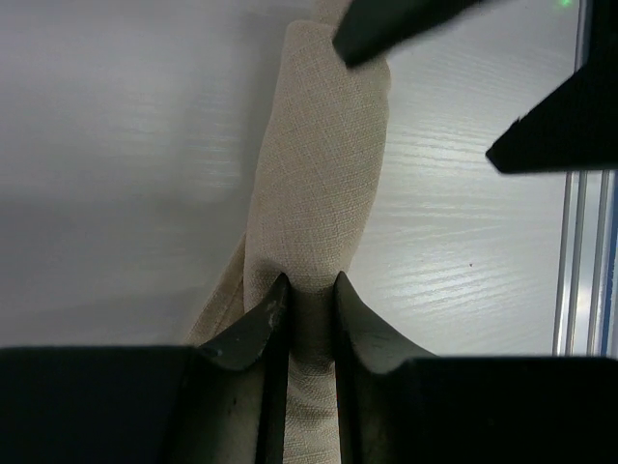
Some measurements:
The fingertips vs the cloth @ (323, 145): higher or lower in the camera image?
In the camera image, the fingertips appear lower than the cloth @ (323, 145).

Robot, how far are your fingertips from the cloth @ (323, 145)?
Looks like 0.05 m.

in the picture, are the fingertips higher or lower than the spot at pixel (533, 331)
The fingertips are higher in the picture.

